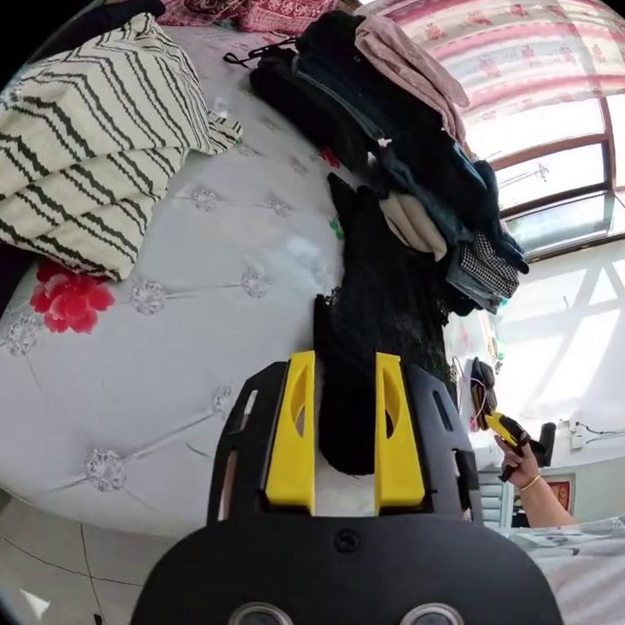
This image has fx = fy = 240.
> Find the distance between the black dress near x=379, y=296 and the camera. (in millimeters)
Around 449 mm.
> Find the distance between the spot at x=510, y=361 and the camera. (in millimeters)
Around 1674 mm.
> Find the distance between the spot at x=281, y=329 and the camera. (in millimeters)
Around 289 mm.
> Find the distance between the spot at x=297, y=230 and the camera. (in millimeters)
Around 371 mm.
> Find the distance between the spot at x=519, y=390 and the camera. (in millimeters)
Around 1495 mm.
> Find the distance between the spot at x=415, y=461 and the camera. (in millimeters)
Around 59 mm.
